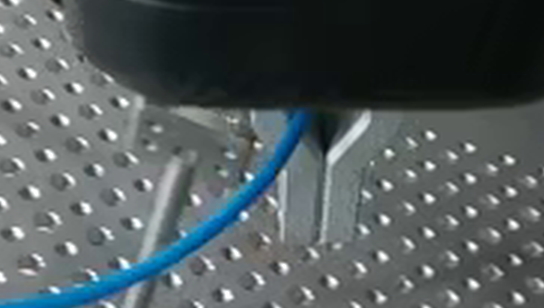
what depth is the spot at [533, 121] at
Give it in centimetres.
Estimated at 45.9 centimetres.
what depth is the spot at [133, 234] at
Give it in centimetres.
Estimated at 34.3 centimetres.
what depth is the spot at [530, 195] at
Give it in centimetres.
Estimated at 42.2 centimetres.
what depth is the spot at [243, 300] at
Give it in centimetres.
Estimated at 33.7 centimetres.
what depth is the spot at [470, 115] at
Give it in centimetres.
Estimated at 44.7 centimetres.
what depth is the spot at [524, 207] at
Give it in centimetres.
Estimated at 41.6 centimetres.
